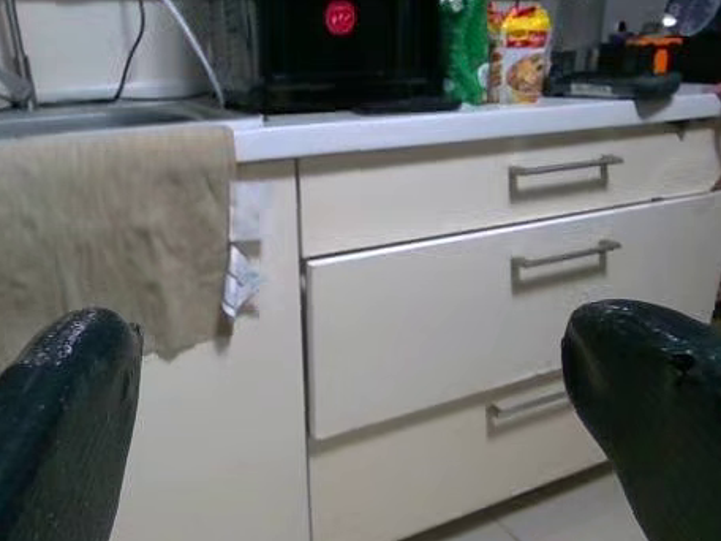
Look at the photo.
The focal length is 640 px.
Estimate how far from the lens the black appliance seen at (x=343, y=10) is. Give it in cm. Number only.
90.9
Measure how much further back the spot at pixel (x=717, y=160) is relative to the spot at pixel (x=411, y=84). Give it in cm. Number only.
16.1
Please report the distance between the lens and the spot at pixel (x=430, y=75). Give it in cm. Number only.
94.8
How much farther away does the spot at pixel (x=464, y=502) sit than the spot at pixel (x=269, y=500)? Give it in cm. Number only.
19.5
